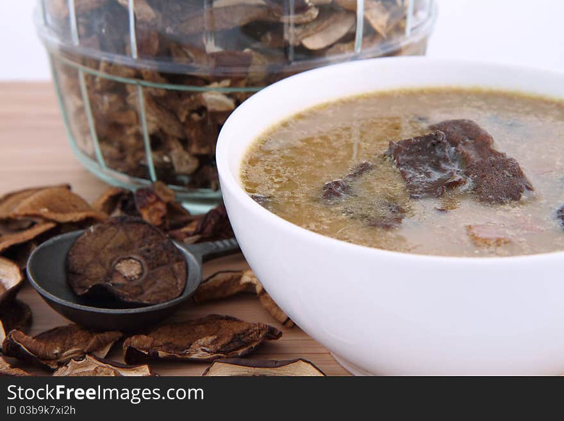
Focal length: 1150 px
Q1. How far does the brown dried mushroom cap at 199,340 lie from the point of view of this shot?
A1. 30.8 cm

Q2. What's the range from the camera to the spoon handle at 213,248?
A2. 34.6 cm

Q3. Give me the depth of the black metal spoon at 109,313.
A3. 30.8 cm

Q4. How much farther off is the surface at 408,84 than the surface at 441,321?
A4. 9.3 cm

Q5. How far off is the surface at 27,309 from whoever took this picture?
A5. 32.7 cm

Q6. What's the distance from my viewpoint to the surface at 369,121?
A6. 33.5 cm

